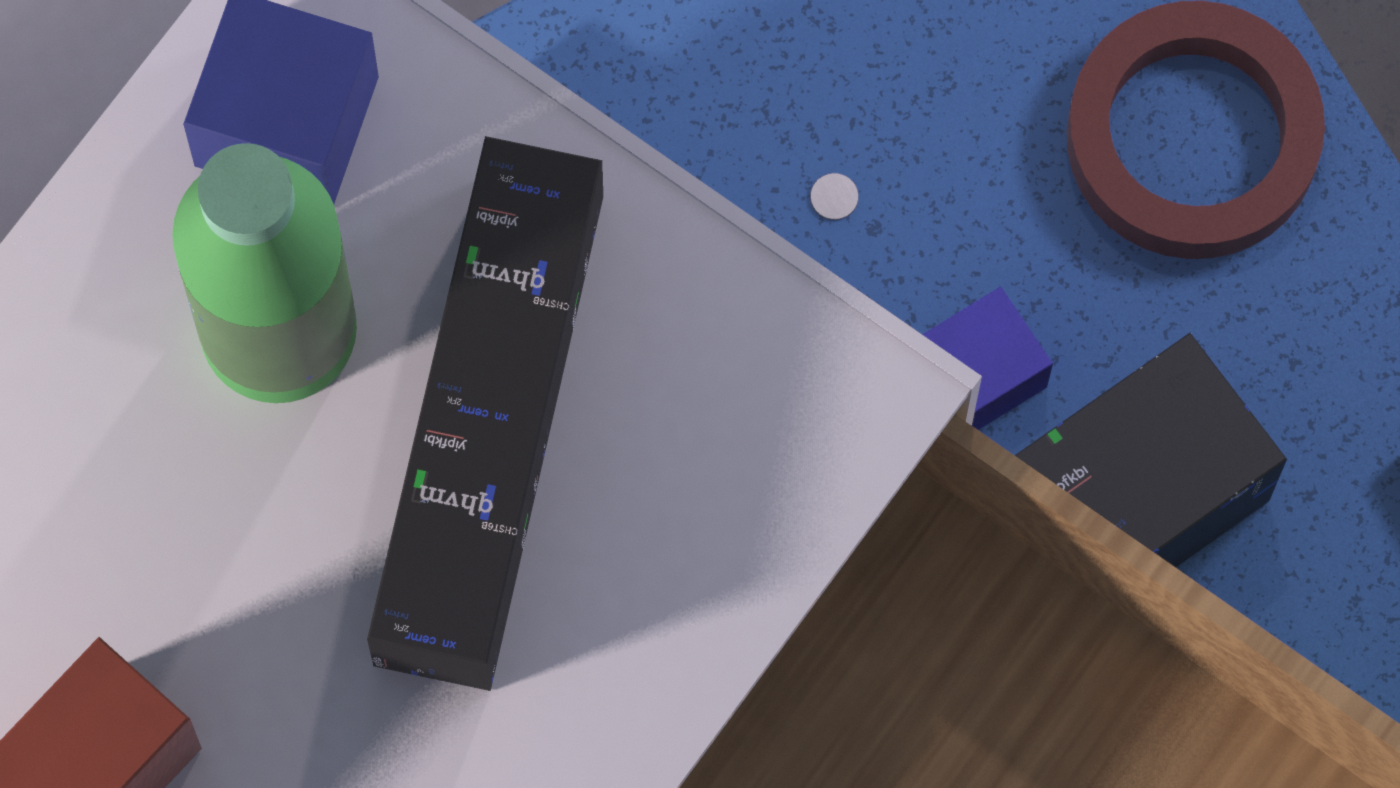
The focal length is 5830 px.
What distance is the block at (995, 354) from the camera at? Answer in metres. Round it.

roughly 2.5 m

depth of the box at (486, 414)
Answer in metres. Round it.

roughly 2.0 m

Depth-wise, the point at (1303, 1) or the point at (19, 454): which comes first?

the point at (19, 454)

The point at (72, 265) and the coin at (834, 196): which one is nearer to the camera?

the point at (72, 265)

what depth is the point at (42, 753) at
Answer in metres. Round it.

roughly 1.9 m

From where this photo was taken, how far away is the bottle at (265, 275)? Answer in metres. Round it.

roughly 1.9 m

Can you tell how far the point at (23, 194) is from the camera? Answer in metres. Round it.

roughly 2.8 m

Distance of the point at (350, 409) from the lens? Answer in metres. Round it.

roughly 2.0 m

